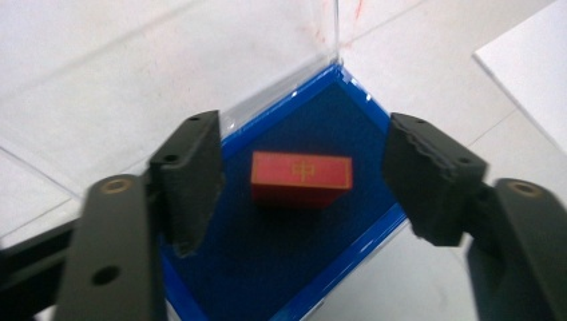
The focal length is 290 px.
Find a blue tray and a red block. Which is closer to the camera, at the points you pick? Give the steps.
Blue tray: at (274, 257), depth ≈ 12.5 cm
Red block: at (300, 181), depth ≈ 9.2 cm
Depths: 9.2 < 12.5
Answer: red block
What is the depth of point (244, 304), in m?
0.119
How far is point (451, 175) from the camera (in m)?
0.070
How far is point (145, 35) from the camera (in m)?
0.172
